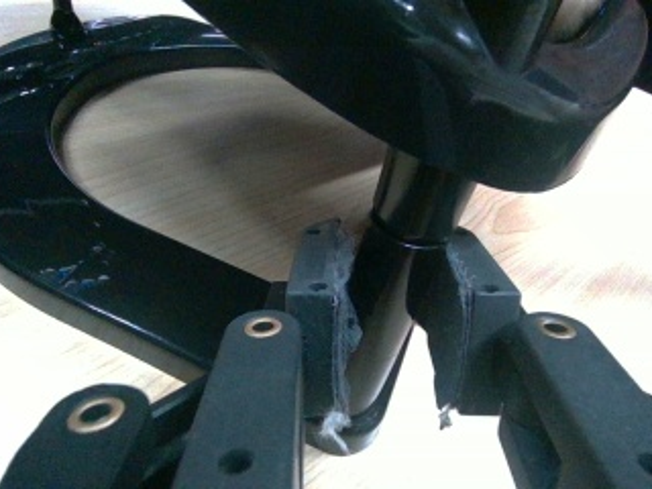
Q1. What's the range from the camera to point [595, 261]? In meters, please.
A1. 0.218 meters.

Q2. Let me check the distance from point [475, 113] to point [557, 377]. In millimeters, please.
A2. 39 millimeters.

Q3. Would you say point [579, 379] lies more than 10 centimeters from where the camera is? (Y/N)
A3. N.

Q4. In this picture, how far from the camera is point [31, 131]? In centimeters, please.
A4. 18.6 centimeters.

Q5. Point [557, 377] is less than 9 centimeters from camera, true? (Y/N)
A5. Y.

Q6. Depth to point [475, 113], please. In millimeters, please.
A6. 63 millimeters.

